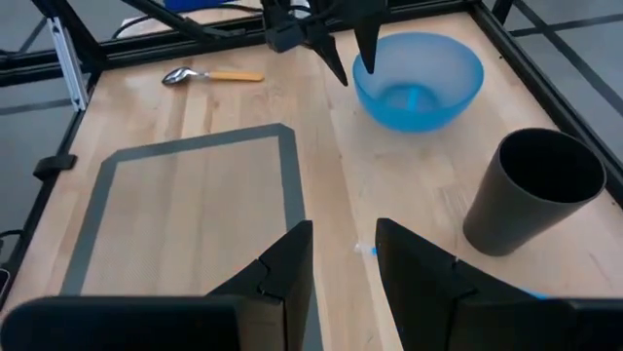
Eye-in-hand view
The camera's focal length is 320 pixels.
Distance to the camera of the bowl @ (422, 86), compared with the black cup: farther.
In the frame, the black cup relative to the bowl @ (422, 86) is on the right.
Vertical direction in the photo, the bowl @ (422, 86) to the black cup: down.
